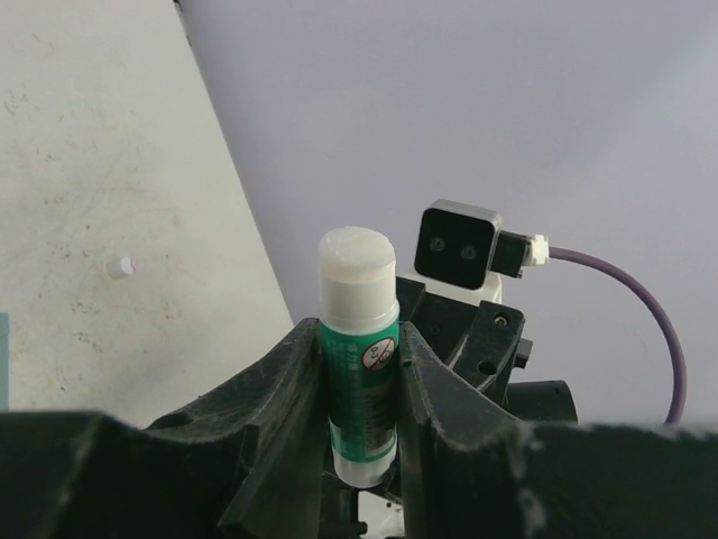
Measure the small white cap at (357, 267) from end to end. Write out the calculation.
Actual span ≈ 2.5 cm
Edges: (356, 227), (359, 333)
Span in the image = √((359 − 356)² + (333 − 227)²) = 106 px
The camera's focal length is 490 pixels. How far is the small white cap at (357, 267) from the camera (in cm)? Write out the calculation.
Depth = focal length × actual span / span in the image = 490 × 2.5 / 106 = 11.6 cm
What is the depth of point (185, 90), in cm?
69.4
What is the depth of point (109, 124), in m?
0.55
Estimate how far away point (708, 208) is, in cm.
71.8
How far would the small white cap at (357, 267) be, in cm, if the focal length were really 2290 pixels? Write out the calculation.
Depth = focal length × actual span / span in the image = 2290 × 2.5 / 106 = 54.0 cm
